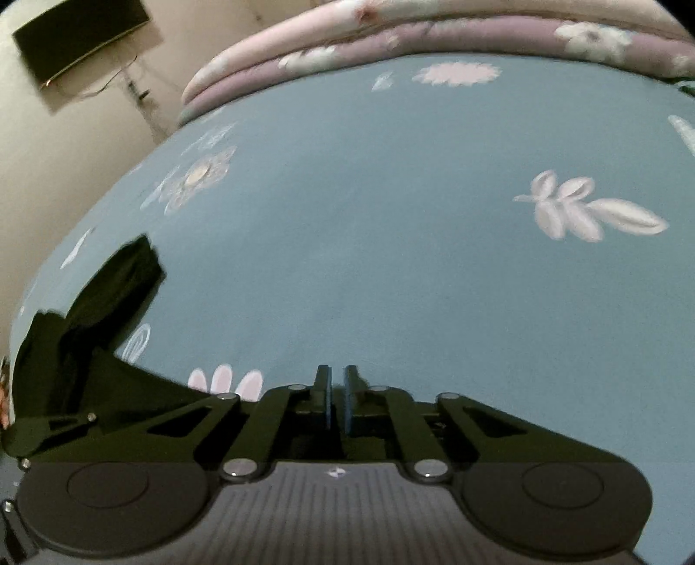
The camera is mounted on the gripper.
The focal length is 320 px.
- For this image, determine the depth of point (193,367). Use inches.
- Approx. 8.7 inches
- Work out how far point (570,317) is from the camera's viewpoint. Use inches.
- Approx. 5.6 inches
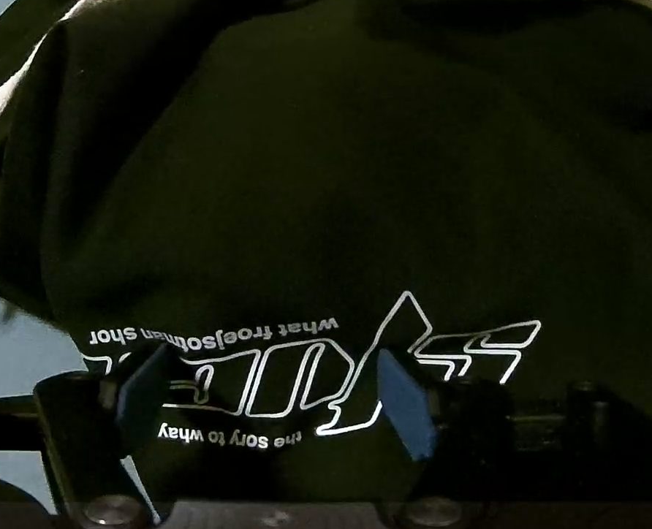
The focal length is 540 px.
- For this image, determine the depth of point (607,318). Use inches.
- Approx. 6.0 inches
- Work out how far point (442,143) is from the camera's viewpoint. Use inches.
- Approx. 5.8 inches
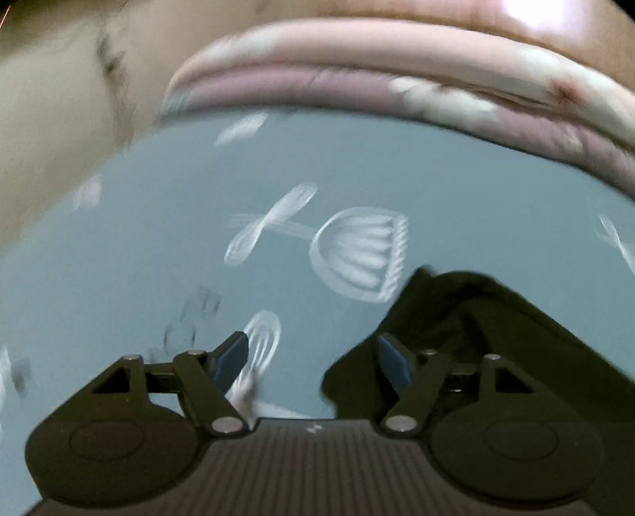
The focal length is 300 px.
- For this image, determine the depth of point (77,251). Use inches.
- Approx. 11.0 inches
- Work out how far point (71,267) is from the camera's viewpoint. Use inches.
- Approx. 10.2 inches
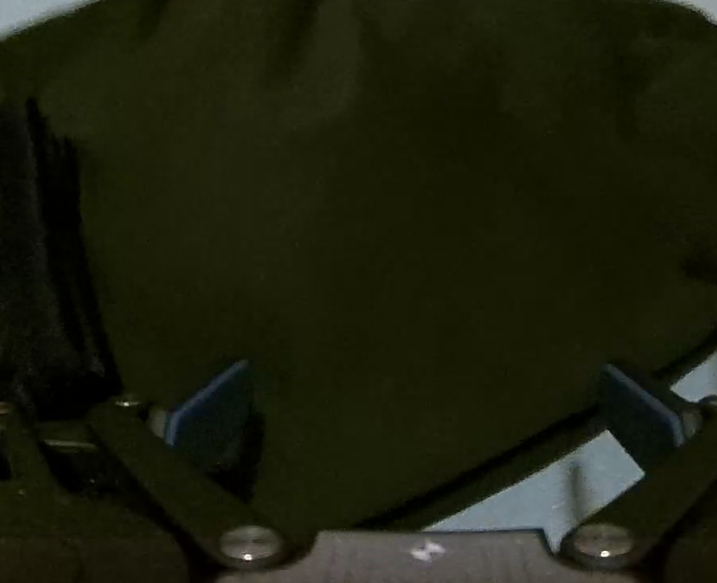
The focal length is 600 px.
- For this image, determine the depth of point (643,25). Use inches.
- Approx. 11.7 inches
- Work out how far point (278,212) is from the camera's viewpoint. Use inches.
- Approx. 8.4 inches
